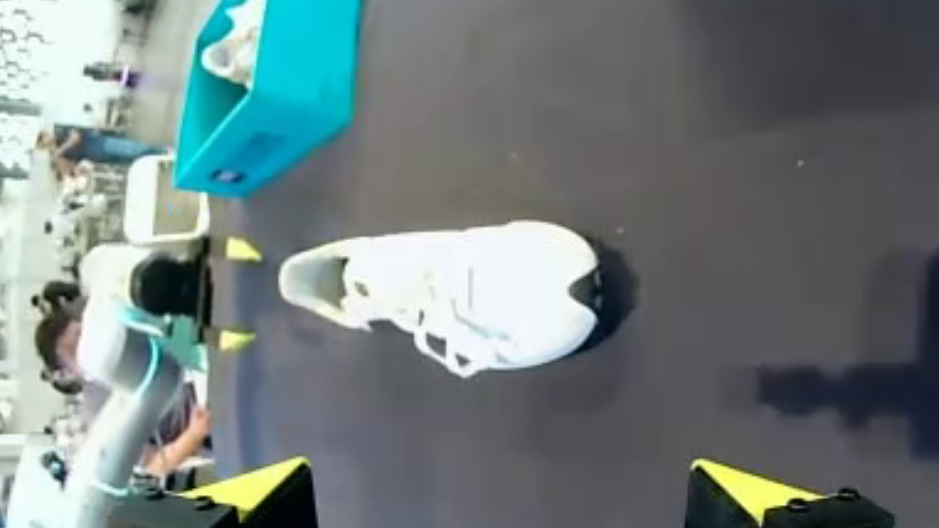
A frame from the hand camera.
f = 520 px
Looking at the sneaker, how wide is it?
The width of the sneaker is 10.1 centimeters.
